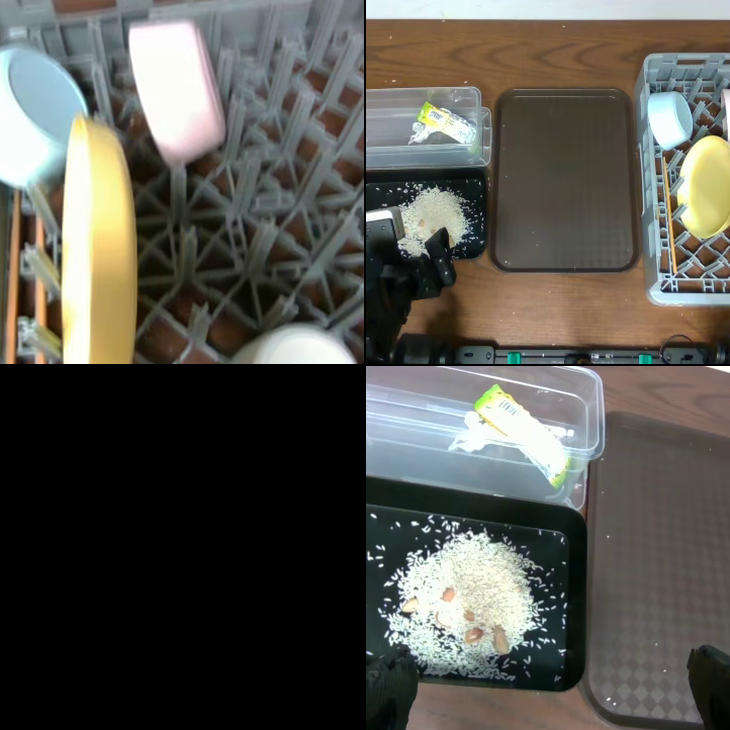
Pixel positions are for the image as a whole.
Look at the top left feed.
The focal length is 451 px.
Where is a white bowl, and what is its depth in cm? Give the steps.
Location: (176, 69)
Endpoints: (159, 21), (195, 158)
Span in the image = √((195 - 159)² + (158 - 21)²) = 142 px
True span ≈ 10.5 cm
Distance from the camera = focal length × true span / span in the image = 451 × 10.5 / 142 = 33.3 cm
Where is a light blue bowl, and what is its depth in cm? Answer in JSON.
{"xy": [19, 112], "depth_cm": 32.8}
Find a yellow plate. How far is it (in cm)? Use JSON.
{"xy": [97, 262], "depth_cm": 18.9}
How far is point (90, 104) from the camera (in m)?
0.460
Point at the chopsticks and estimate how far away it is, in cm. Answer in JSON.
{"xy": [10, 329], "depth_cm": 35.7}
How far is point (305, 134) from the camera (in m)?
0.428
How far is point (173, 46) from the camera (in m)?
0.325
